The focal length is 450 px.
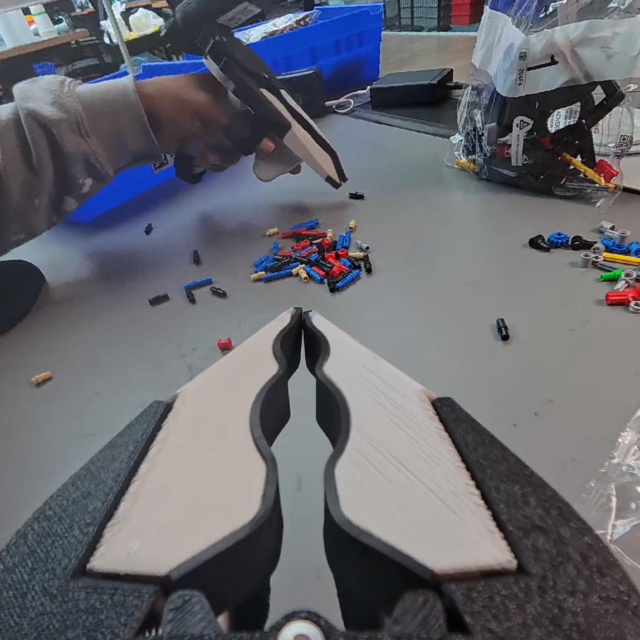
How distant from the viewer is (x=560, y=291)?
29.6 cm

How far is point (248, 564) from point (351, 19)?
854 mm

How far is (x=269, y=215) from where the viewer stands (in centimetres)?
46.1

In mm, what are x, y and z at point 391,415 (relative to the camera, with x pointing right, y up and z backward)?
(14, -20, -91)

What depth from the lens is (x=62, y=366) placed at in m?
0.32

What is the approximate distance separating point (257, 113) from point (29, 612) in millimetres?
401

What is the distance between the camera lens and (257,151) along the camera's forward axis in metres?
0.42

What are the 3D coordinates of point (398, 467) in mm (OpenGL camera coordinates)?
(14, -27, -78)

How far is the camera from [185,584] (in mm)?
59

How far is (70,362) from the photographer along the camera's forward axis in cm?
32.1

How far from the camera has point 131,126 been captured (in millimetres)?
402

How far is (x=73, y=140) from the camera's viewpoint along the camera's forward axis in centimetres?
38.8

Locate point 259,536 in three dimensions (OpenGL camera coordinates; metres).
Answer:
(-0.010, -0.034, -0.066)

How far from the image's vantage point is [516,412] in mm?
225
